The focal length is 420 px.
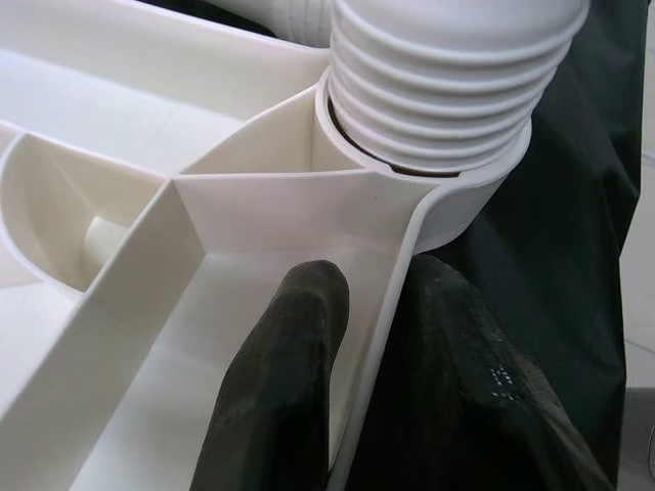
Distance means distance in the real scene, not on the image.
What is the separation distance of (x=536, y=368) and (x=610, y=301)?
9.3 cm

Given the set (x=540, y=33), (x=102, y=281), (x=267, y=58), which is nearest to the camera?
(x=540, y=33)

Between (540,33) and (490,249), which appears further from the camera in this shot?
(490,249)

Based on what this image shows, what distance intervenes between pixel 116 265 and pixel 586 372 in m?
0.13

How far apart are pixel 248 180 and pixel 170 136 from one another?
0.07 meters

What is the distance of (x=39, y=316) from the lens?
0.426ft

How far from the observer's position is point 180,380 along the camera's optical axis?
4.75 inches

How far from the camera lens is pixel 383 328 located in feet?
0.27

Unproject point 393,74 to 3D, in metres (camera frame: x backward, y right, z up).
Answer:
(-0.081, 0.012, 0.033)

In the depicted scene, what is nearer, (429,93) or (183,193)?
(429,93)

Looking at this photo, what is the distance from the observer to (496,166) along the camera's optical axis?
0.10 m

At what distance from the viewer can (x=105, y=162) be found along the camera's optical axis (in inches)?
5.07

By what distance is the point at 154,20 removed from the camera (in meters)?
0.15

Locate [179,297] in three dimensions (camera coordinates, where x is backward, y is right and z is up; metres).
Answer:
(-0.133, -0.048, -0.017)

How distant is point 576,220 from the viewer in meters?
0.15

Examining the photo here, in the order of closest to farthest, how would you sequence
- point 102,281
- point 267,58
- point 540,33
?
point 540,33
point 102,281
point 267,58

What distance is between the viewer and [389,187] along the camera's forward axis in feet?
0.34

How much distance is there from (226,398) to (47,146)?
113mm

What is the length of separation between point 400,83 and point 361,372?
0.06m

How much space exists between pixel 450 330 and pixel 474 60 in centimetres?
4.8

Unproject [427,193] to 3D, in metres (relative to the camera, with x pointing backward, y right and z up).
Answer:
(-0.099, 0.023, 0.012)

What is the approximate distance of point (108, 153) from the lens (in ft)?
0.53
